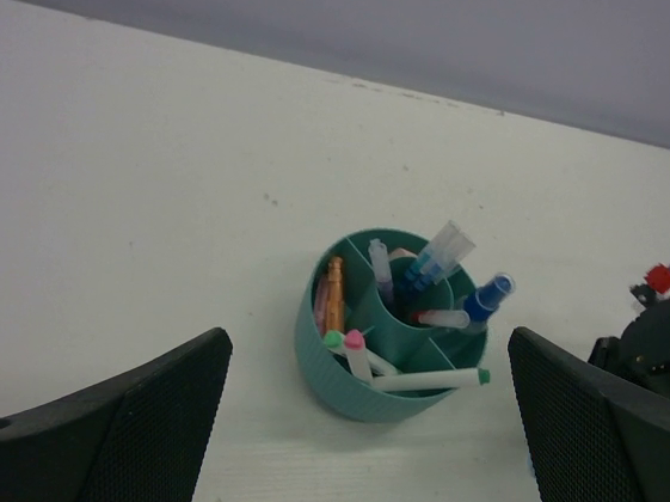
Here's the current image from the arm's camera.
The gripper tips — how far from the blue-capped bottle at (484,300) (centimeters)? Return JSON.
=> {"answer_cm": 19.9}
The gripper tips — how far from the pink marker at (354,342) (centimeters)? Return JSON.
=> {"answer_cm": 13.5}
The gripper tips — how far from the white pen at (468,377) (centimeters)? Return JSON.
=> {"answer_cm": 20.0}
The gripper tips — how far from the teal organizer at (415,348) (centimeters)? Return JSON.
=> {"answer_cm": 21.5}
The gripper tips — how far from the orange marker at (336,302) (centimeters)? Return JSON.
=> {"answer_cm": 23.0}
